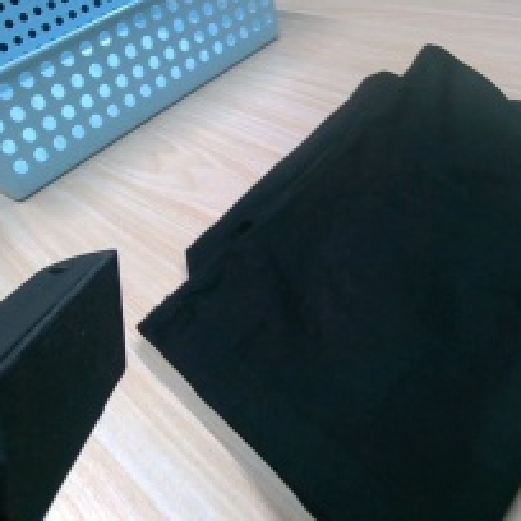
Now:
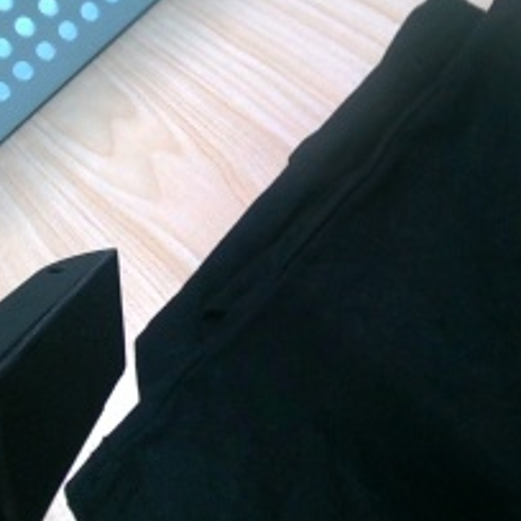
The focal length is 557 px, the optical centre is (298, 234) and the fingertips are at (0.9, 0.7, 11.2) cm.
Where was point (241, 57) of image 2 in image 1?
[251, 118]
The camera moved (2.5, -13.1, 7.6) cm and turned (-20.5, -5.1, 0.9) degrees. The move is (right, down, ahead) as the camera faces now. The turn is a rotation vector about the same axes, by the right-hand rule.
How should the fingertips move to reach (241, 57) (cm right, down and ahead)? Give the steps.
Match in image 1: (251, 118)
Lens distortion: small
Corrected for the turn = (251, 118) rotated by (20.5, 5.1, -0.9) degrees = (294, -116)
Shift in y = -116 - 57 = -173 px
Pixels from centre = -116 - 234 = -350 px
Depth = (focal length * move down - pixels from centre * move ahead) / shift = (557 * (-13.1) - (-350) * 7.6) / (-173) = (-7296.7 - (-2660)) / (-173) = -4636.7 / (-173) = 26.8 cm
Right of the camera = (x - centre x) * depth / focal length = (241 - 298) * 26.8 / 557 = -2.7 cm
Down from the camera = (y - centre y) * depth / focal length = (57 - 234) * 26.8 / 557 = -8.5 cm
From the fingertips = (right, down, depth) - fingertips = (-2.7, -8.5, 26.8) - (0.9, 0.7, 11.2) = (-3.6, -9.2, 15.6) cm
Would the fingertips close on that exact spot? no
